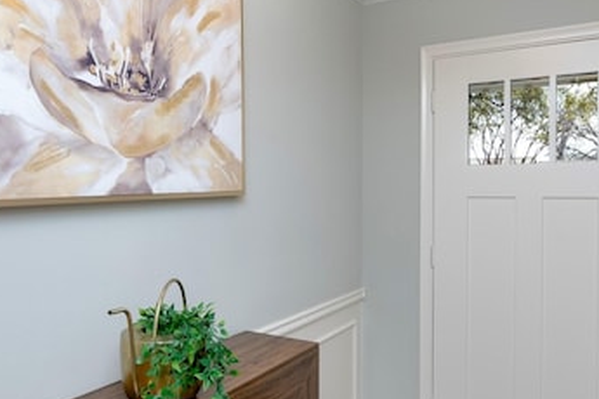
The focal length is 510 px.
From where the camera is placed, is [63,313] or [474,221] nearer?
[63,313]

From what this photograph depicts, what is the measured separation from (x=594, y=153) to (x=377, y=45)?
1.25 metres

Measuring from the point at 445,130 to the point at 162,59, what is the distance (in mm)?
1608

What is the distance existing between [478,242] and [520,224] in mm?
222

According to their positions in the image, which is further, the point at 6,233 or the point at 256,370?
the point at 256,370

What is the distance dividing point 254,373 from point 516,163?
1679mm

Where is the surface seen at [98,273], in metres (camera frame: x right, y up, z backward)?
(-0.54, -0.20, -1.39)

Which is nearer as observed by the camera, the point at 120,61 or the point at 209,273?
the point at 120,61

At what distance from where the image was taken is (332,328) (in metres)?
2.54

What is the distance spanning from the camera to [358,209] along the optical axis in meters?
2.82

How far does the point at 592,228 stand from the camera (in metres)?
2.28

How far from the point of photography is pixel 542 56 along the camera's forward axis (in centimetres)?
238

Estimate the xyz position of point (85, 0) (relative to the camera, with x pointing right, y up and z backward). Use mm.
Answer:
(-540, 505, -1308)

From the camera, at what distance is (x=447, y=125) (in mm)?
2617

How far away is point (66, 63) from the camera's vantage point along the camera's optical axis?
1270 mm

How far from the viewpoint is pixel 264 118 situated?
204cm

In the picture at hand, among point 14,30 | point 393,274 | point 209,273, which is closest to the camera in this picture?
point 14,30

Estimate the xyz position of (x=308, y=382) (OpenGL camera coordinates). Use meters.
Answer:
(0.03, -0.61, -1.69)

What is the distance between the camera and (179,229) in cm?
165

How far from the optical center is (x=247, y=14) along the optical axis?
1.95 meters

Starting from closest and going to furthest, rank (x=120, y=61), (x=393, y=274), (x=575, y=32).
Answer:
(x=120, y=61) < (x=575, y=32) < (x=393, y=274)

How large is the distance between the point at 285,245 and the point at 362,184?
834mm

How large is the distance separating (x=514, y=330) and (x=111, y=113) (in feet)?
6.88
